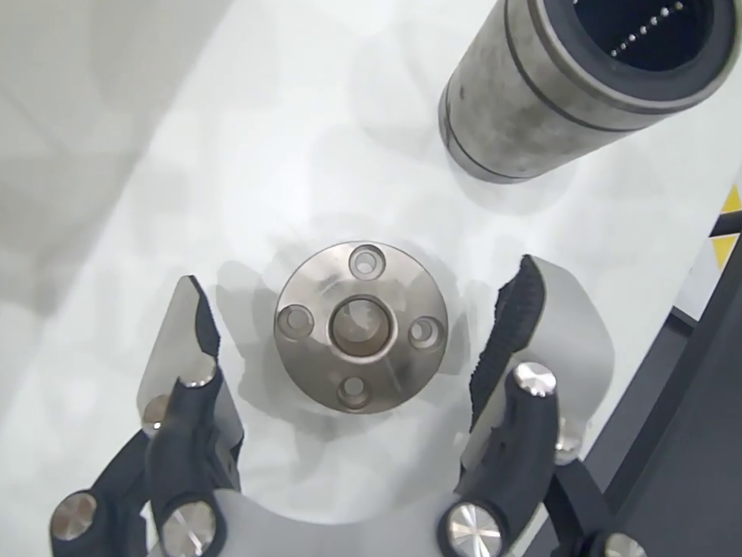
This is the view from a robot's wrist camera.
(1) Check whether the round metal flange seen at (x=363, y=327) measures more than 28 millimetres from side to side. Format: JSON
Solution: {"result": true}
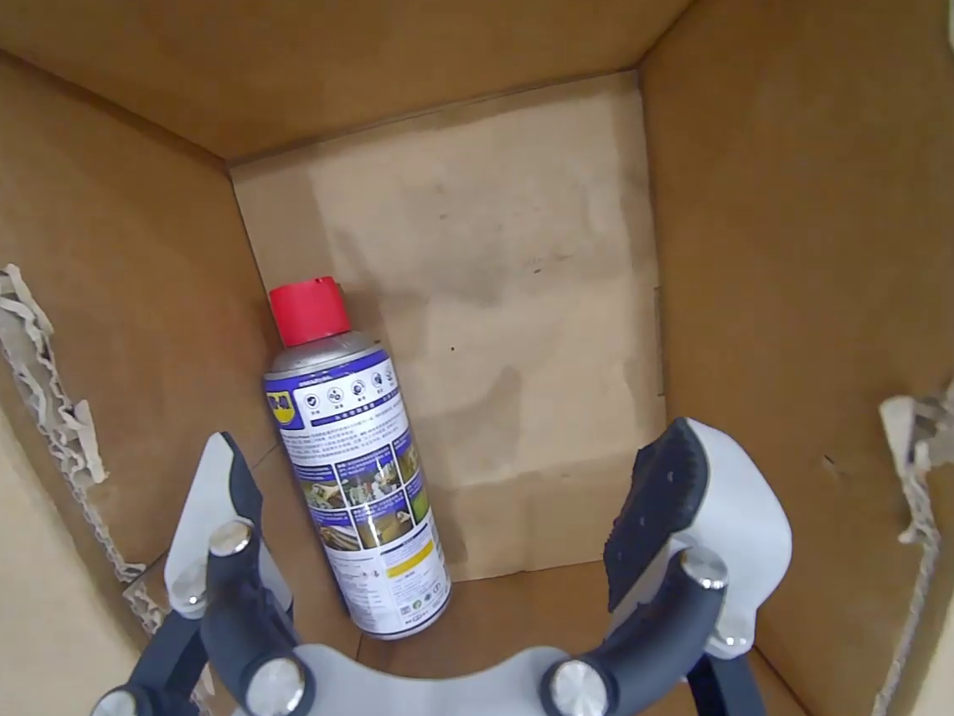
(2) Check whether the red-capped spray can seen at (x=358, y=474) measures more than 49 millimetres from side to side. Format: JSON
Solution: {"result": true}
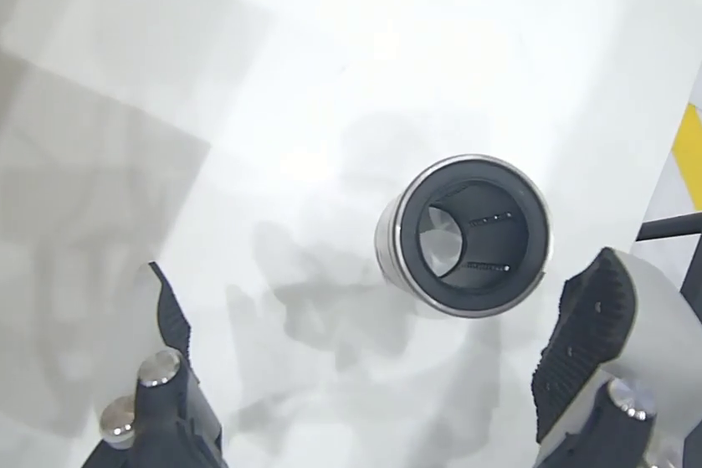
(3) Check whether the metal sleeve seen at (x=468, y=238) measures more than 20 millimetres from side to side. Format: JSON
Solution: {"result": true}
